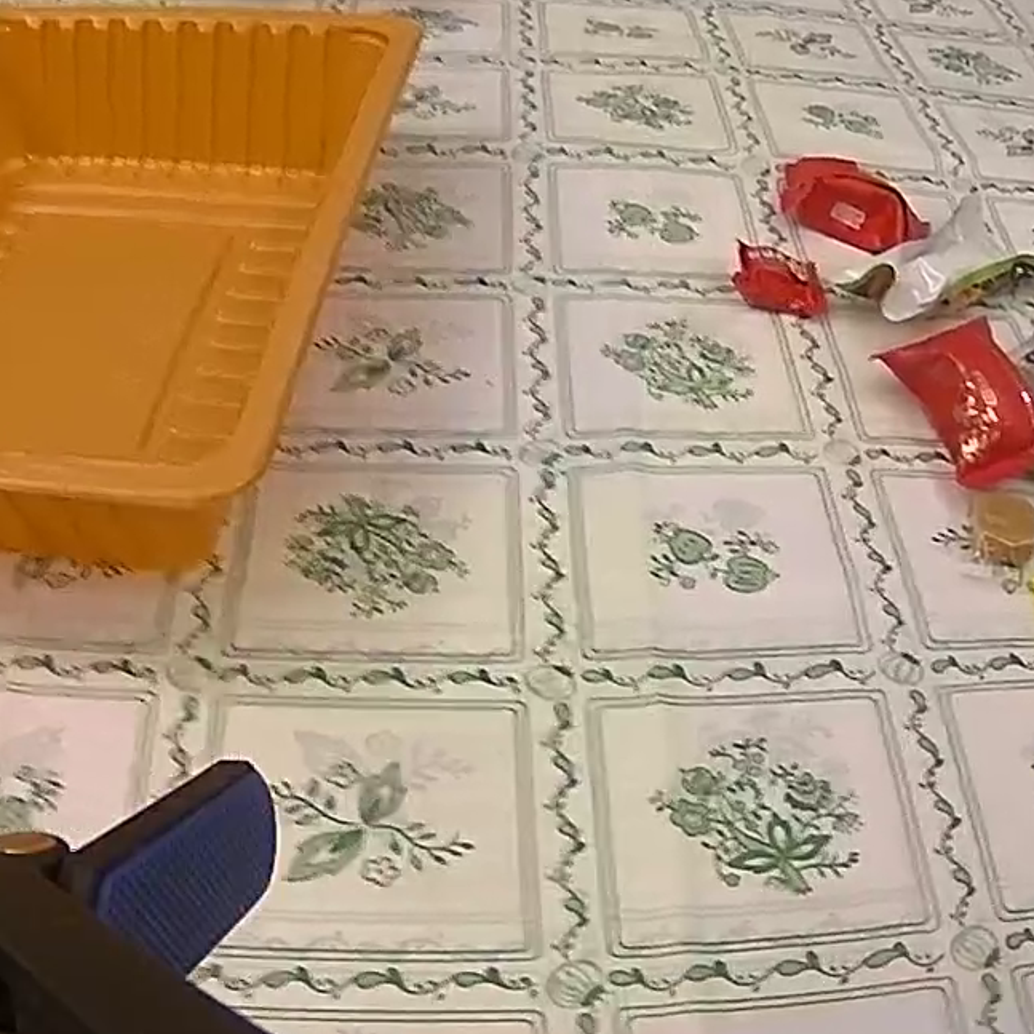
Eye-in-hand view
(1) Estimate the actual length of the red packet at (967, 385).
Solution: Roughly 0.057 metres.
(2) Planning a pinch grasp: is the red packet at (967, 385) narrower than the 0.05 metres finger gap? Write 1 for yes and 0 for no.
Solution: 1
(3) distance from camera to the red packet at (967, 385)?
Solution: Roughly 0.388 metres.
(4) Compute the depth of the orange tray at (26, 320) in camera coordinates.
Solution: Roughly 0.388 metres.
